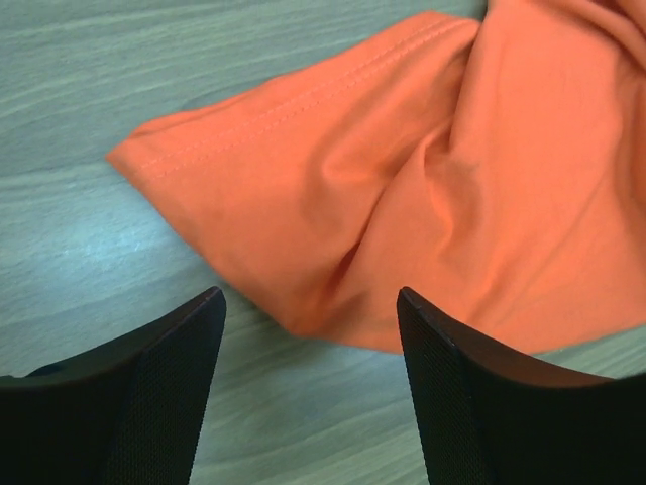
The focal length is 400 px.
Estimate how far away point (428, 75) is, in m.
0.177
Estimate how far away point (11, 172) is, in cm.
16.0
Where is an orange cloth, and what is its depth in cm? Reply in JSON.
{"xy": [456, 159], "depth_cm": 17.5}
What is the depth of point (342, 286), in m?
0.174
